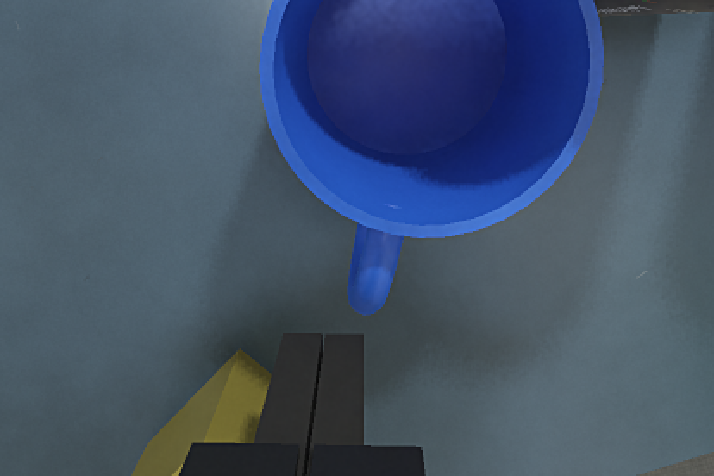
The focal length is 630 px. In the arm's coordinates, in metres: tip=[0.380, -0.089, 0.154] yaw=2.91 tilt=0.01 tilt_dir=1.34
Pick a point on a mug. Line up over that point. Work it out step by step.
Mug: at (430, 71)
Going straight down, the gripper lands at: (336, 254)
Error right in the picture ≈ 0.033 m
Error up in the picture ≈ 0.070 m
Picture right, in the arm's axes = (cos(yaw), sin(yaw)) = (cos(2.91), sin(2.91)) = (-0.973, 0.230)
Picture up, in the arm's axes = (-sin(yaw), cos(yaw)) = (-0.230, -0.973)
Move = error right * picture right + error up * picture up = 0.033 * (-0.973, 0.230) + 0.070 * (-0.230, -0.973) = (-0.048, -0.061) m
New position = tip + move = (0.380, -0.089) + (-0.048, -0.061) = (0.332, -0.150) m
Distance to move = sqrt((-0.048)^2 + (-0.061)^2) = 0.078 m
Lined up to begin with (within 0.02 m)? 0.078 >= 0.02, so no
